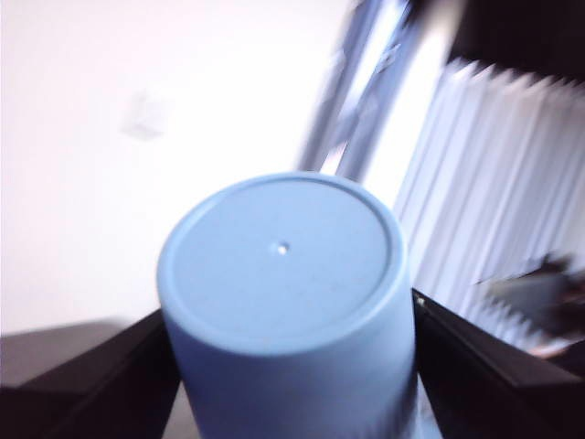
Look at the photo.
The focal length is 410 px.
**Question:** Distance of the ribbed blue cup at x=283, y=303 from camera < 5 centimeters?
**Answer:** Nope

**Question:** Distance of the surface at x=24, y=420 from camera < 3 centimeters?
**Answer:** Nope

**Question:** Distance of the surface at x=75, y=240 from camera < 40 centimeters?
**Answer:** Nope

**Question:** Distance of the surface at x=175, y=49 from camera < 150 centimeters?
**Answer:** Yep

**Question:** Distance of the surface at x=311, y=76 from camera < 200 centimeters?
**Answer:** Yep

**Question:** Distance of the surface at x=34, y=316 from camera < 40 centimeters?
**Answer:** Nope

